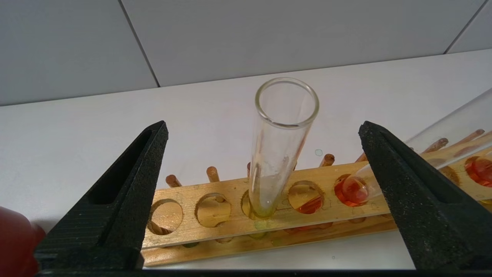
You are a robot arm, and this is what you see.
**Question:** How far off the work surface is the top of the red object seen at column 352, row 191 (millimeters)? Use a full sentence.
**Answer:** The top of the red object seen at column 352, row 191 is 102 millimetres above the work surface.

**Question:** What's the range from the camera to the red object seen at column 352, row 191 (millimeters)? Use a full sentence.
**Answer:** From the viewpoint of this photo, the red object seen at column 352, row 191 is 152 millimetres away.

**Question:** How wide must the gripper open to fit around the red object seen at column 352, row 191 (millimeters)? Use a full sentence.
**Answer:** The physical width of the red object seen at column 352, row 191 comes out to 17 millimetres.

